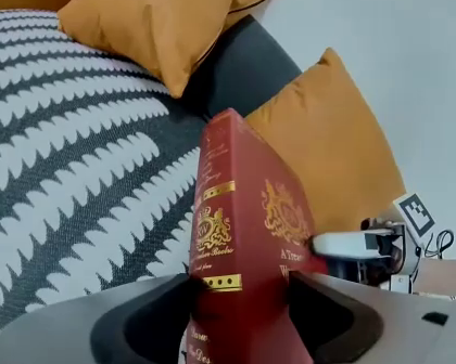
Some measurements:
Work out which of the spot at column 282, row 239 and the book at column 244, row 229 is closer to the camera.
book at column 244, row 229
How far away from the viewer does the spot at column 120, row 232 sit? Use centimetres. Digits only.
14.0
Which object has the greater depth, the spot at column 140, row 259 or the spot at column 291, row 48?
spot at column 291, row 48
What is the distance between the book at column 244, row 229 and the spot at column 369, row 272, measured point to point? Use centimetres. Digits only.
20.9
From where this photo was taken, how far away is the spot at column 208, row 190? Use centimetres. Digits only.
9.8
Estimate depth: the spot at column 369, row 272. Use centimetres. Digits only.
15.1
What's the camera's distance to the spot at column 312, row 81? Use centimetres. Digits only.
29.5
